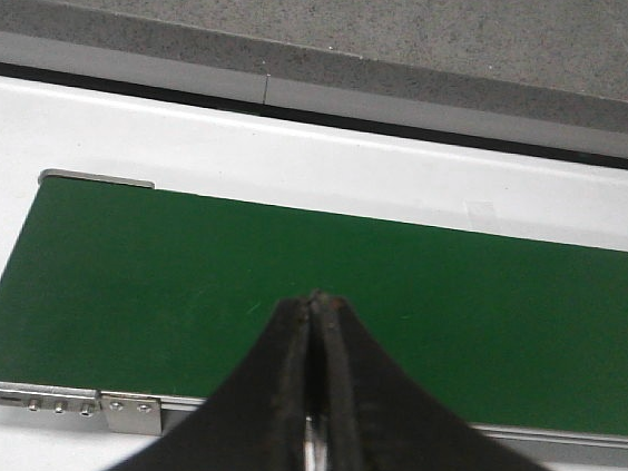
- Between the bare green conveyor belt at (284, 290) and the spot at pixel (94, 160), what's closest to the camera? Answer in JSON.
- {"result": "bare green conveyor belt at (284, 290)"}
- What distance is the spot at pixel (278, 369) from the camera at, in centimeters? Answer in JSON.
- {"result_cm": 8.7}
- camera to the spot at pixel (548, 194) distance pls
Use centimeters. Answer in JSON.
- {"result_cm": 56.9}
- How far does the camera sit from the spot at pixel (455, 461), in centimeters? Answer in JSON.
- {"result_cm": 6.3}
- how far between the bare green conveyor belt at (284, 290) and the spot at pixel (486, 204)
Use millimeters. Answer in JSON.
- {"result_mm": 266}
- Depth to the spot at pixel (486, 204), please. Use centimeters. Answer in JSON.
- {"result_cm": 54.6}
